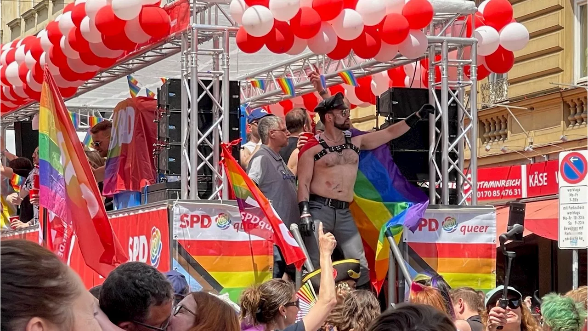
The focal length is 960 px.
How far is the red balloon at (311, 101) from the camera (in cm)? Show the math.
Opposite edges: (313, 92), (313, 112)
True size ≈ 31.0 cm
Size in pixels = 112 − 92 = 20 px
Depth = focal length × true size / size in pixels = 960 × 31.0 / 20 = 1488.0 cm
